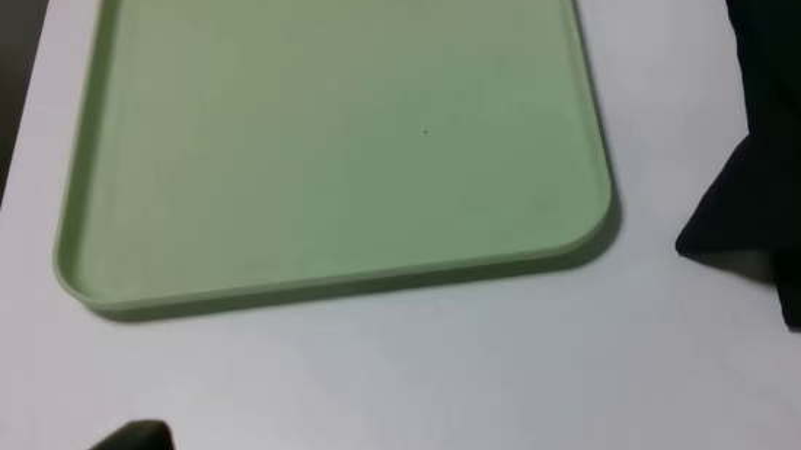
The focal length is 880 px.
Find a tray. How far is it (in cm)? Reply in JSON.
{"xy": [338, 93], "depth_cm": 46.3}
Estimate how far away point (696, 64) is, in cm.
45.8
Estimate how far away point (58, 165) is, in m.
0.456
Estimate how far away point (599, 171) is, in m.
0.421
